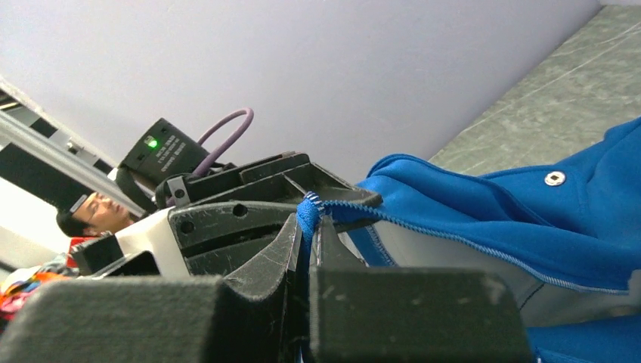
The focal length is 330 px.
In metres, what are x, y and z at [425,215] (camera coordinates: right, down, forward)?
(0.057, 0.020, 0.189)

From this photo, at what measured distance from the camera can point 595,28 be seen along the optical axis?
645 mm

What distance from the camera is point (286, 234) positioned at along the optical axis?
0.368 feet

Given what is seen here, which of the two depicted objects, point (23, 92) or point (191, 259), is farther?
point (23, 92)

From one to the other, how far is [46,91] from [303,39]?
522 millimetres

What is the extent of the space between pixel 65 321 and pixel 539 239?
239 mm

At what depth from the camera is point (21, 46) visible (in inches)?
23.96

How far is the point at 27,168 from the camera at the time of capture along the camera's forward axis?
818 millimetres

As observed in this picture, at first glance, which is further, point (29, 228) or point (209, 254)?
point (29, 228)

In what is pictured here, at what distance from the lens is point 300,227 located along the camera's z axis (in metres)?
0.120

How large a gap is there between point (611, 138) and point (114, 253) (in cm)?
50.0

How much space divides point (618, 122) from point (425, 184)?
0.477 m

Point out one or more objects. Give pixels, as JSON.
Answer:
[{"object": "zipper teeth", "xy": [453, 236]}, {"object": "silver snap", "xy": [555, 178]}]

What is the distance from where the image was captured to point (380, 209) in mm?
175

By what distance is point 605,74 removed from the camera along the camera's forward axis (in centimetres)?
55.7

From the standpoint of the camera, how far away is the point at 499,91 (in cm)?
74.3

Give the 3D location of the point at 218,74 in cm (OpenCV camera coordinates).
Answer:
(-21.8, -21.4, 66.3)
